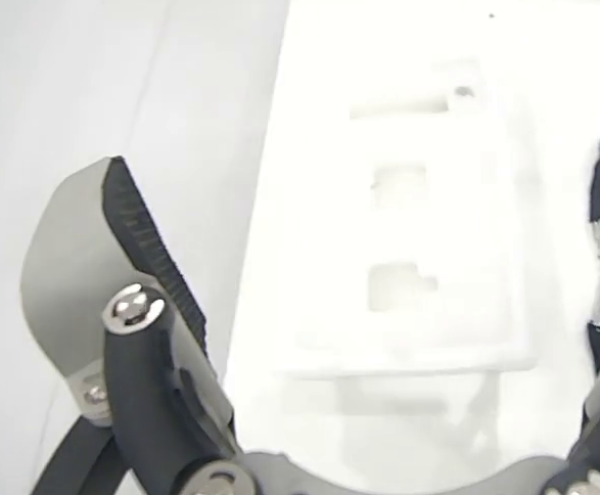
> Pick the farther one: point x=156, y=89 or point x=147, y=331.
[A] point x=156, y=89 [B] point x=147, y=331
A
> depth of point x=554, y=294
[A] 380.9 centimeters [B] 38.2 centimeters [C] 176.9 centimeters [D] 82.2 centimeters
B
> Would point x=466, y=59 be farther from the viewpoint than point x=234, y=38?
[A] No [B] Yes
A
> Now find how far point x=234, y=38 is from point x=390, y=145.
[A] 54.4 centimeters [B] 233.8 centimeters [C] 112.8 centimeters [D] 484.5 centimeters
C
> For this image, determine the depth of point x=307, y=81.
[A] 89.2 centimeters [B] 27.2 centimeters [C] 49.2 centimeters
C
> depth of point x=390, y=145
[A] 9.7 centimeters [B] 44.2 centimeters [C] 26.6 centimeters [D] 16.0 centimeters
B
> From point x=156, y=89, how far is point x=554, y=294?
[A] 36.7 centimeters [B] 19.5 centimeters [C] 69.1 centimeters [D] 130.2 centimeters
D
